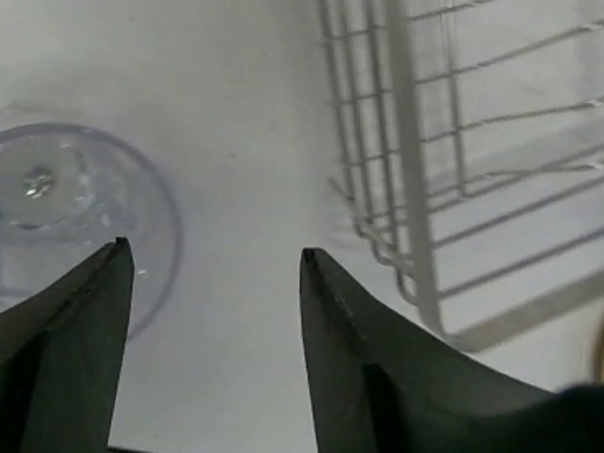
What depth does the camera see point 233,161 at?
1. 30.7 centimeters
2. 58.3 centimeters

1

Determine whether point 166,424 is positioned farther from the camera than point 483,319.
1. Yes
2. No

2

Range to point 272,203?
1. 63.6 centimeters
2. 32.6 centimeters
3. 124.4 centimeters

2

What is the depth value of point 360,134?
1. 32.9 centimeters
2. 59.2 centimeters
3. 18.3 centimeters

1

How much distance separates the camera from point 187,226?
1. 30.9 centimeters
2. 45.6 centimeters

1

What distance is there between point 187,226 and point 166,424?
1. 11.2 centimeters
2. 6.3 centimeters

1

